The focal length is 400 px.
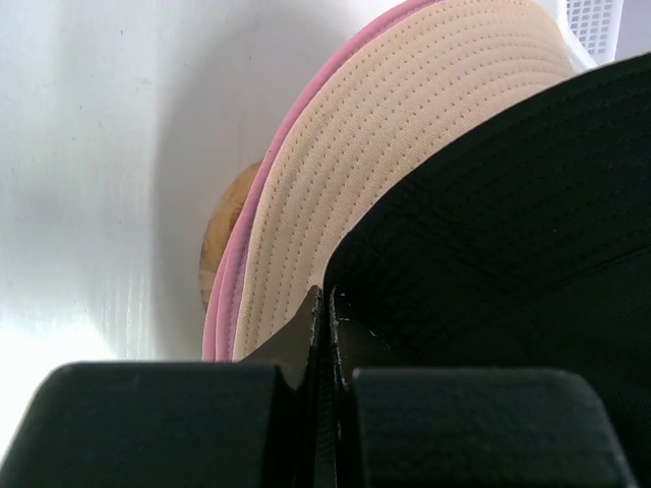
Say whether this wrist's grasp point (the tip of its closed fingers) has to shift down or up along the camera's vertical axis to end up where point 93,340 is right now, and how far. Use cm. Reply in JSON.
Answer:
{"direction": "down", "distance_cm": 3.0}

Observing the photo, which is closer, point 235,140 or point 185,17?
point 185,17

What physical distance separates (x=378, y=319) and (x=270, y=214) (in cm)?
5.8

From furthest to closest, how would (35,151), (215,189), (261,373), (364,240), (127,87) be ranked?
(215,189) > (127,87) > (35,151) > (364,240) > (261,373)

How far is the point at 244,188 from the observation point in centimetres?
24.9

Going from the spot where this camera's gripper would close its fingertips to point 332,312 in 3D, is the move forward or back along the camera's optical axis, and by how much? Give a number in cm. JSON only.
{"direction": "back", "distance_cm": 3.5}

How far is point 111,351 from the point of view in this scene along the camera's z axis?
203mm

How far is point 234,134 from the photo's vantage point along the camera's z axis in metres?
0.239

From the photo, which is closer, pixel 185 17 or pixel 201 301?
pixel 185 17

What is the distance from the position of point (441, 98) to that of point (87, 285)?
18.1 cm

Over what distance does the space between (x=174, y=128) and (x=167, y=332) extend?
0.372 ft

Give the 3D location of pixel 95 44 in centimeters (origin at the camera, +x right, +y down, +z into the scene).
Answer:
(-10.5, -9.0, 17.8)

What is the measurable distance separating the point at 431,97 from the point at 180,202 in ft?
0.469

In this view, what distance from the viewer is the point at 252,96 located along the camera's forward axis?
9.64 inches

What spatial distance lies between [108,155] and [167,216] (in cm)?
4.2

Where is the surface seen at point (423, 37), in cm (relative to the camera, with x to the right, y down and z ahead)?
(3.8, -8.1, 15.4)

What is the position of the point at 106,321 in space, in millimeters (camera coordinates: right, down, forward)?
(-111, 40, 199)

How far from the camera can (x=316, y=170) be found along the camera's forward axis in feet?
0.503

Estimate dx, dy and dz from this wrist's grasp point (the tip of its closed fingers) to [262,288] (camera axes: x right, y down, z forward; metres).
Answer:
(-0.023, 0.000, 0.007)

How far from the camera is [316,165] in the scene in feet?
0.503

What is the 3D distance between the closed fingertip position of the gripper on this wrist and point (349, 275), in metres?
0.012

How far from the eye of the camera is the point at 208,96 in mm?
223

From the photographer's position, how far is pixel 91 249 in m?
0.189

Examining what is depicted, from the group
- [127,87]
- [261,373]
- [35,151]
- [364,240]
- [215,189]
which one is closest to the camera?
[261,373]

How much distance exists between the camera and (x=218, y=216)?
0.238 meters

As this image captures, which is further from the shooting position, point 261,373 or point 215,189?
point 215,189
